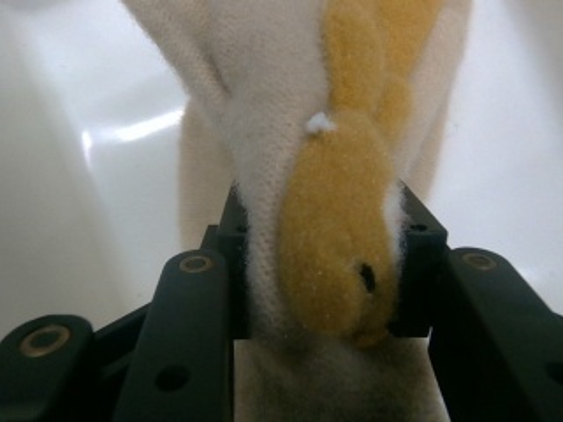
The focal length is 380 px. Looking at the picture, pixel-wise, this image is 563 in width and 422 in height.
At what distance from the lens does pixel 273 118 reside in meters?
0.085

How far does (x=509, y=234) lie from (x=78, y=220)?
166 mm

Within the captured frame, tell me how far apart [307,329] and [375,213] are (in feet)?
0.093

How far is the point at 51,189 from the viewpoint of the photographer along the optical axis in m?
0.142

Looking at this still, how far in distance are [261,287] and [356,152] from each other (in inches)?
1.40

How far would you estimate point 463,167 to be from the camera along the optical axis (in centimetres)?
15.0

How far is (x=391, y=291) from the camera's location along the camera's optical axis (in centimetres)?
8.0

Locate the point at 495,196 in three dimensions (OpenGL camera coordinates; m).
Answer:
(0.085, 0.006, -0.149)

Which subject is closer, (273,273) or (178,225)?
(273,273)

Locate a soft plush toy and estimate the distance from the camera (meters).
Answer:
(329, 238), 0.079 meters

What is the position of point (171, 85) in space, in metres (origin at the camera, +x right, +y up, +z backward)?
(-0.043, 0.049, -0.149)

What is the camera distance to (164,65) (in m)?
0.149

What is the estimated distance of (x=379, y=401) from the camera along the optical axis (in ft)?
0.263

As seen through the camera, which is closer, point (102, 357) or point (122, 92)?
point (102, 357)

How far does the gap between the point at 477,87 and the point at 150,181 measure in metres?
0.135

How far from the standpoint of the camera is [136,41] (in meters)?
0.150

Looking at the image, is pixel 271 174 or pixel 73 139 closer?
pixel 271 174

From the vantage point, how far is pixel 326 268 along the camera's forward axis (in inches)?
3.04
